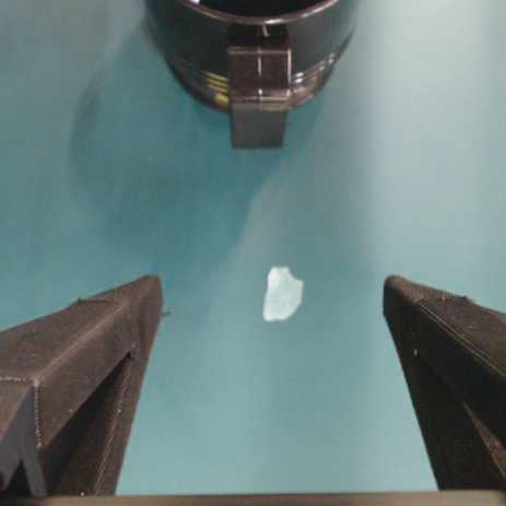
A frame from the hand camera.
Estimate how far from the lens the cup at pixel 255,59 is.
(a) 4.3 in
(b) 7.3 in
b
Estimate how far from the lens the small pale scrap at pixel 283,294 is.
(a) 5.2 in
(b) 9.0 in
b
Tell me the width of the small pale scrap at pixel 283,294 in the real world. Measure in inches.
0.5 in
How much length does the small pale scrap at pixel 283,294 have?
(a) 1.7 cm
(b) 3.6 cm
a
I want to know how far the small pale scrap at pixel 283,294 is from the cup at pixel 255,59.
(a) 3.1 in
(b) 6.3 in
a
